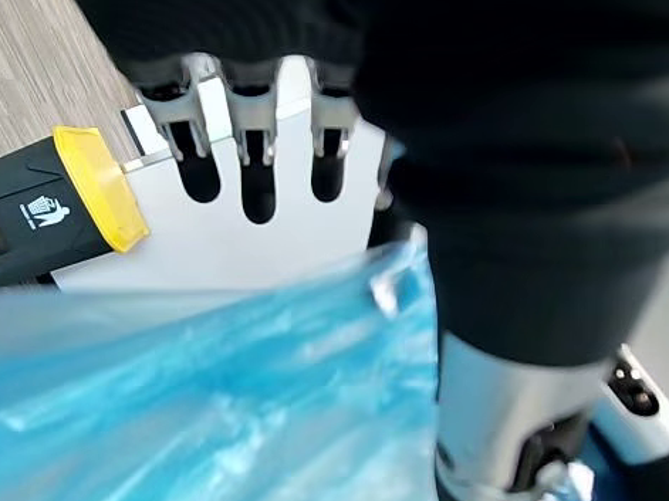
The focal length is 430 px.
Checking pixel 443,408 against pixel 604,158, the farther from the camera turns out to be pixel 443,408.
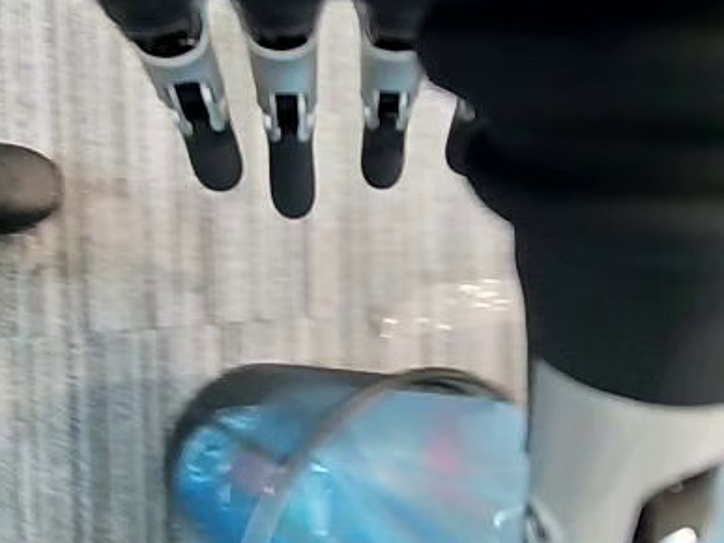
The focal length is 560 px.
Checking pixel 137,263 against pixel 552,40, the farther from the camera turns out to be pixel 137,263.
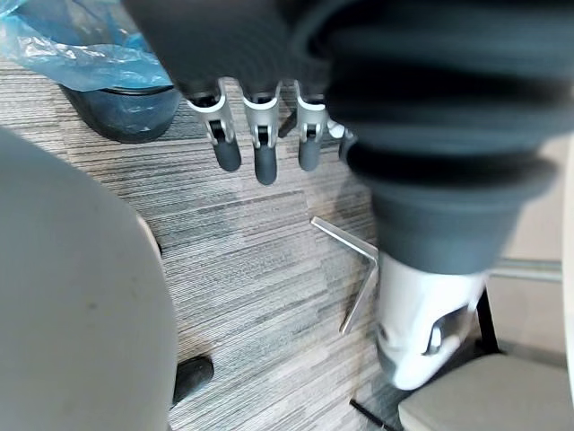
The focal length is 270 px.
Checking pixel 235,206 against pixel 324,166, the farther from the camera turns out to be pixel 324,166.
